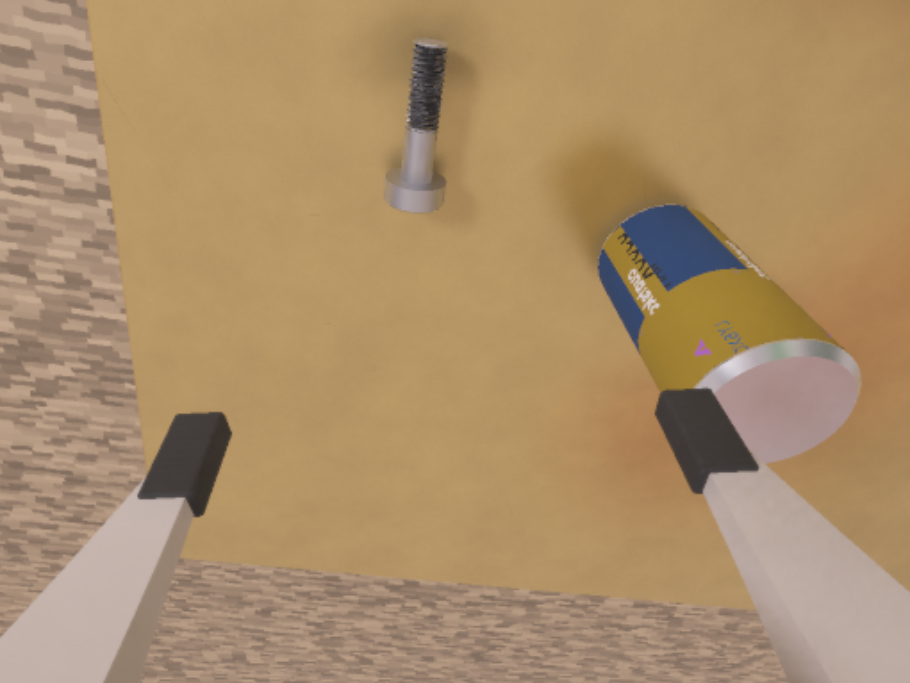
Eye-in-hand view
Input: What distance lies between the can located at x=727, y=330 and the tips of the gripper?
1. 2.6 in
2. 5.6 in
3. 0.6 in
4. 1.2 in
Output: 2
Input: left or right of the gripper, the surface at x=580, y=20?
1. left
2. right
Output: 2
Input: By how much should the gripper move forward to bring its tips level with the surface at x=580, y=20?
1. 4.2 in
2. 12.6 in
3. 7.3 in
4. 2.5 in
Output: 3
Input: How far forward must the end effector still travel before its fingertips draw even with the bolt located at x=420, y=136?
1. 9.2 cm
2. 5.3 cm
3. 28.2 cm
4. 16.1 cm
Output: 4
